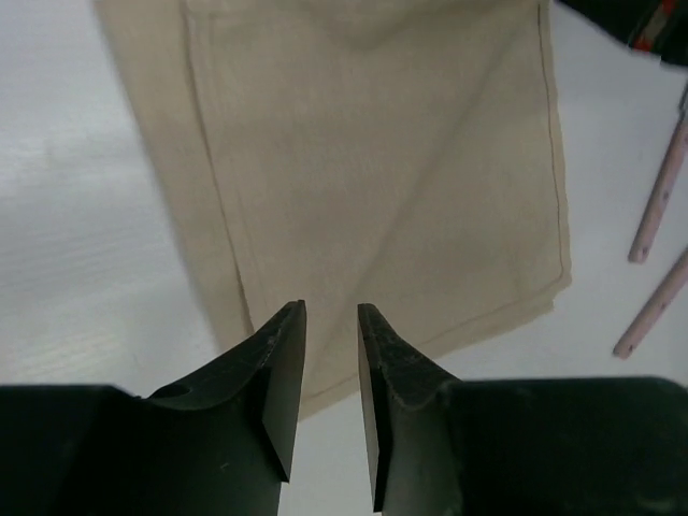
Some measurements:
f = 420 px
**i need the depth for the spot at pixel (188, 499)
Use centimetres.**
5.3

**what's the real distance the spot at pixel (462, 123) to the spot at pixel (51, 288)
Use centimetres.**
25.0

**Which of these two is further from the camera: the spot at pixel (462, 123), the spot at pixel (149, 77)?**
spot at pixel (462, 123)

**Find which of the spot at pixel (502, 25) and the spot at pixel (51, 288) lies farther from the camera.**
spot at pixel (502, 25)

